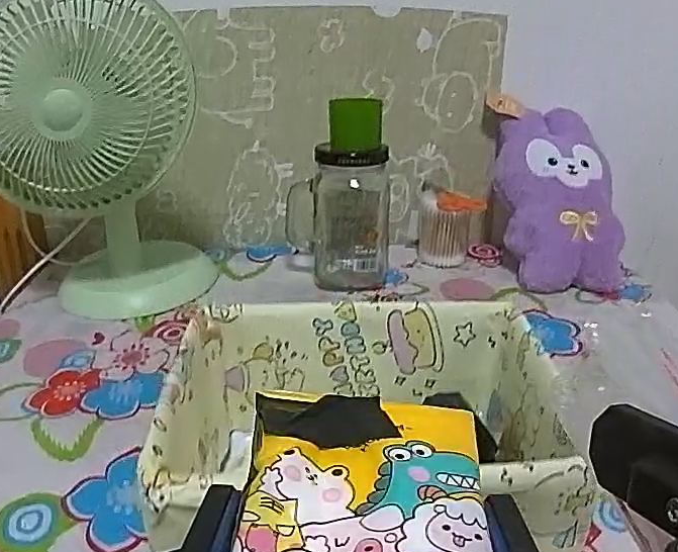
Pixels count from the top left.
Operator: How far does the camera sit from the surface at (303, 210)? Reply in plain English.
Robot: Estimated at 0.732 m.
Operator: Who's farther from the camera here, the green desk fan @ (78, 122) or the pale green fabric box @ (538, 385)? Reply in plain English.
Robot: Looks like the green desk fan.
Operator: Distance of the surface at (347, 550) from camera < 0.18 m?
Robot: Yes.
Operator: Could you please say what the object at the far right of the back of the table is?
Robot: A purple plush toy.
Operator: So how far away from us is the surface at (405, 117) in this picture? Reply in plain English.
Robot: Estimated at 0.704 m.
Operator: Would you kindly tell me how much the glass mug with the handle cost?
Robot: Sorry, the photo can't show its price.
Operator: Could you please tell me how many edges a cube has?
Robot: Twelve edges.
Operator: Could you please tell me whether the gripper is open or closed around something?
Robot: Partly open, with a pack between its fingers.
